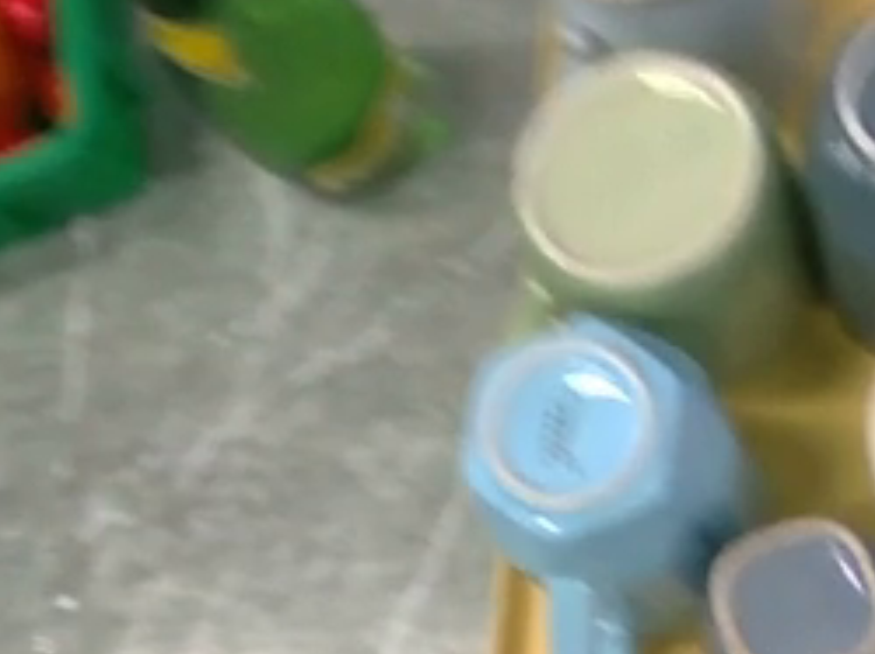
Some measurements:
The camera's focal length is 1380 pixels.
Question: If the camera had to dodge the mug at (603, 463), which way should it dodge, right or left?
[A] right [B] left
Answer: B

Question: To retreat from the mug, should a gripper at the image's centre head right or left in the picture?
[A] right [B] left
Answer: B

